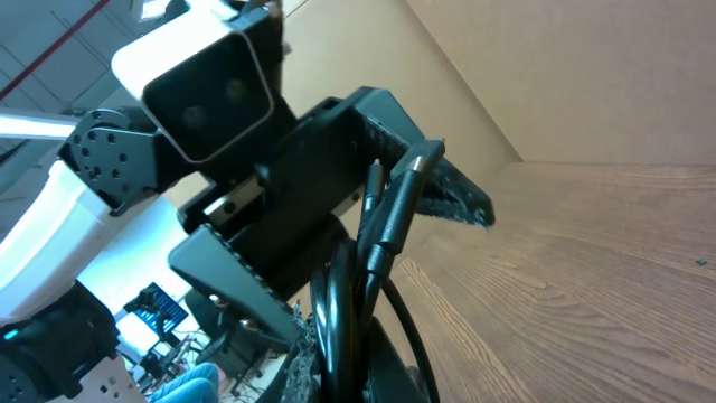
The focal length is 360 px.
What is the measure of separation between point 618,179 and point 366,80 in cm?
60.3

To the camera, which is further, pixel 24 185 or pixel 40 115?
pixel 24 185

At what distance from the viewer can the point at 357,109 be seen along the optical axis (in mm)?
173

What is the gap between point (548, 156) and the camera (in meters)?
0.813

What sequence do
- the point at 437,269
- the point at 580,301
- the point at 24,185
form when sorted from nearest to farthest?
the point at 580,301, the point at 437,269, the point at 24,185

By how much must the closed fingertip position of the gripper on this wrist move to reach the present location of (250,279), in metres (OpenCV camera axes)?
(-0.040, -0.005, 0.042)

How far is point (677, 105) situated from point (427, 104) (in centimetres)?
56.3

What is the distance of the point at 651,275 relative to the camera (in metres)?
0.414

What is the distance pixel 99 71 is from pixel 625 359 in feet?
13.221

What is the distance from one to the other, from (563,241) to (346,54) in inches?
26.37

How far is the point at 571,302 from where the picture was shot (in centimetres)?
46.7

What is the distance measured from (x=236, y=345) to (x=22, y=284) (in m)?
3.431

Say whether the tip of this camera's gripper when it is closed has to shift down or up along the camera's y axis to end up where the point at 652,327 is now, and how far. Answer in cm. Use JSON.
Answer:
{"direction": "down", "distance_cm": 9.5}

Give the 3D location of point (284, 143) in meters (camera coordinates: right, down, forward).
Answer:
(-0.034, -0.027, 0.174)

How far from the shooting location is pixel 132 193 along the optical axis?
0.784ft

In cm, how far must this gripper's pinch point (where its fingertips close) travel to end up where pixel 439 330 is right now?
57.8

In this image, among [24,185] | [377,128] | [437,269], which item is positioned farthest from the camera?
[24,185]

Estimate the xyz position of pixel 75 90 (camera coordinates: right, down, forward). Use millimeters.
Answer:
(-2500, -980, 3210)

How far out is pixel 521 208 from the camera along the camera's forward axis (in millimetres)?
751

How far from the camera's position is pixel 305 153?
6.77 inches

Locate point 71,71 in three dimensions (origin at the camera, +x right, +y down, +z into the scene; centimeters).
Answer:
(-251.3, -113.8, 317.7)

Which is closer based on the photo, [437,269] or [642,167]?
[642,167]

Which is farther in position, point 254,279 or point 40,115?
point 40,115

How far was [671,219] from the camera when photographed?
1.494 ft

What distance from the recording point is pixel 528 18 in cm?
57.5

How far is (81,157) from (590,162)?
2.574ft

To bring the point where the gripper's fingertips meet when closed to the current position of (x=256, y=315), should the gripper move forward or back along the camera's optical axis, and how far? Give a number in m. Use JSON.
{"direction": "forward", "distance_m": 0.037}
